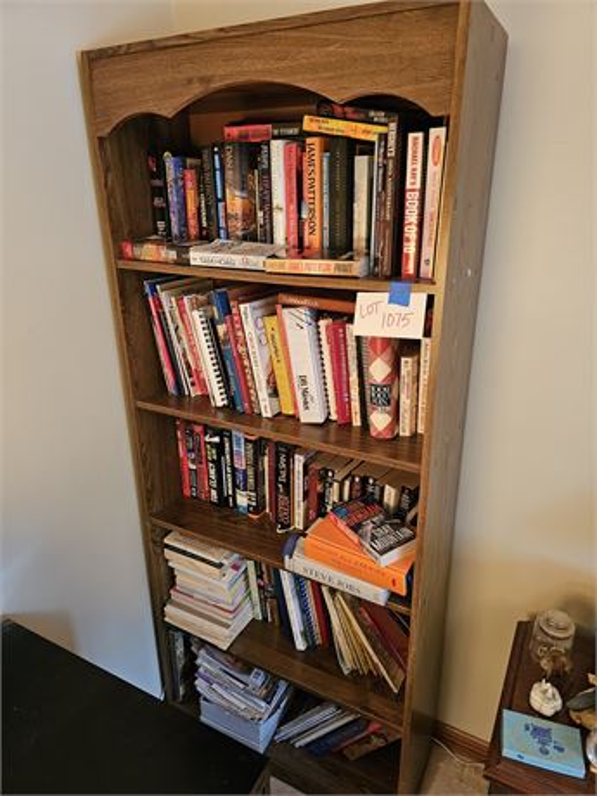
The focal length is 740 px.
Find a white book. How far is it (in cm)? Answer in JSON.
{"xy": [431, 201], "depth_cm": 120.2}
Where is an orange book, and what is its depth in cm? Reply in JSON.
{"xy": [314, 192], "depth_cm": 133.5}
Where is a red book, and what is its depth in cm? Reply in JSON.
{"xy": [412, 205], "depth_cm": 121.6}
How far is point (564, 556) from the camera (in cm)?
151.0
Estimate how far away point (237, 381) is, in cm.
153.7
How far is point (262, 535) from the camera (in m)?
1.64
